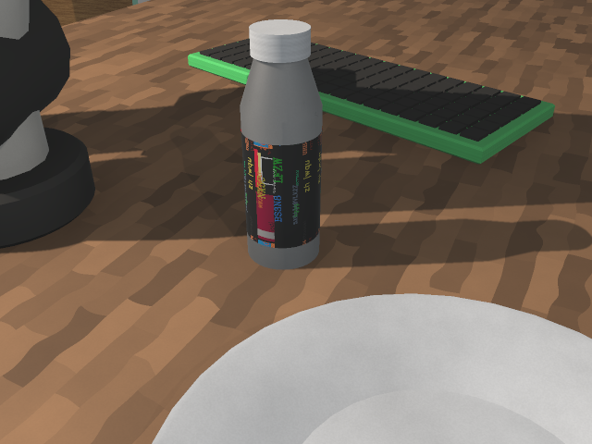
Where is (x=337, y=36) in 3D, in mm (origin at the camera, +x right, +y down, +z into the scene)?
(53, -241, 760)

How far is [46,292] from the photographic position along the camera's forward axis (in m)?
0.317

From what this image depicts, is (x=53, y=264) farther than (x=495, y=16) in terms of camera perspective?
No

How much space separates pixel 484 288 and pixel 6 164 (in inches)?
11.30

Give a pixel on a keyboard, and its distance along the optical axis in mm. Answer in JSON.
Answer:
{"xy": [402, 100], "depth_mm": 516}

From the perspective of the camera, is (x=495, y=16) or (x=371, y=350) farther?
(x=495, y=16)

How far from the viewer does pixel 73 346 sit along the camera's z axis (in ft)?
0.927

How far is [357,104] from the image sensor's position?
20.33 inches

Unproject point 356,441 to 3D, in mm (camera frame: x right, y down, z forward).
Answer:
(24, 87, 231)

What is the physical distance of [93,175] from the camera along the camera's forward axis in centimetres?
43.3

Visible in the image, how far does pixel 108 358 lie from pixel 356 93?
0.343 meters

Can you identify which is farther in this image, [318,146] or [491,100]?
[491,100]

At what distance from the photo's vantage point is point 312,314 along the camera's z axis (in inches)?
10.73

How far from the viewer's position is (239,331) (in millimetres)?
291

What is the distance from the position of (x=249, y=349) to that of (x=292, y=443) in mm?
45

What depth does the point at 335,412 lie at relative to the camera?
0.798ft

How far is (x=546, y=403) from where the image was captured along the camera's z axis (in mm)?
243

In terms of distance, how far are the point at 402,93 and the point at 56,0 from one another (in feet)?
10.804
